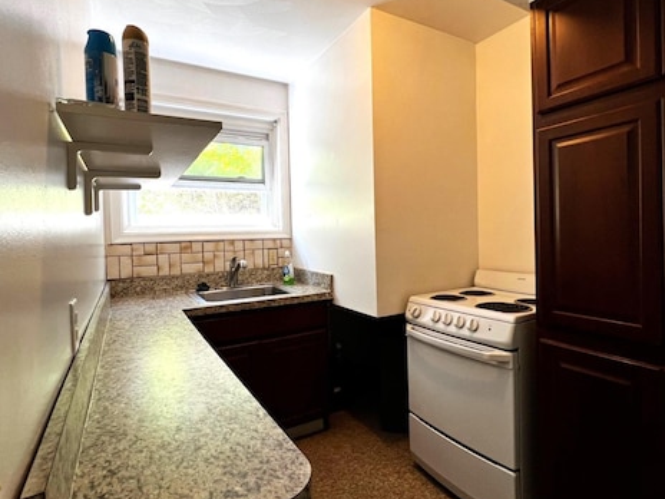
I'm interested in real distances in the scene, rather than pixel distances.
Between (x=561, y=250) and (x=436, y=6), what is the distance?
4.88ft

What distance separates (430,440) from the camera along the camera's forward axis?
1.84 metres

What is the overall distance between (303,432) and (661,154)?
2.22 m

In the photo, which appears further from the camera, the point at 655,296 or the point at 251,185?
the point at 251,185

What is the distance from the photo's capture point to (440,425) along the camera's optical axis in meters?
1.78

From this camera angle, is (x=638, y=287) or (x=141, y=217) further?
(x=141, y=217)

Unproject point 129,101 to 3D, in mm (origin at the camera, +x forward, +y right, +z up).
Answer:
(784, -443, 325)

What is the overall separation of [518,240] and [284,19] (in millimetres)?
1839

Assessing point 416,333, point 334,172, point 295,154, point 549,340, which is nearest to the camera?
point 549,340

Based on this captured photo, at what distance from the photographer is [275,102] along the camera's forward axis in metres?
2.83

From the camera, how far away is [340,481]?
74.5 inches

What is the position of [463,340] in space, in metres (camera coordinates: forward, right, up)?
(1.63, 0.59, -0.41)

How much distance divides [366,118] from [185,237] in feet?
4.86

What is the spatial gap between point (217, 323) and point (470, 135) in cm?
194

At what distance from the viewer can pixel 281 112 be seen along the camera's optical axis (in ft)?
9.35

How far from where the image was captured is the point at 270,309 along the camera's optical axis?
2.18 meters

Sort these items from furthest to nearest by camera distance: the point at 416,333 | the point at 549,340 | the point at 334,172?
the point at 334,172, the point at 416,333, the point at 549,340

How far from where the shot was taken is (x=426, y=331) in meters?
1.83

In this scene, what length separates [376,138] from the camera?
1972 mm

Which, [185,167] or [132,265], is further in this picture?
[132,265]

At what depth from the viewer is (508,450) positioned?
1.49m

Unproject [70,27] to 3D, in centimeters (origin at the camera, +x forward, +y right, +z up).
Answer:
(108, -79, 67)

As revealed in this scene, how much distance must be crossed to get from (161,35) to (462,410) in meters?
2.61
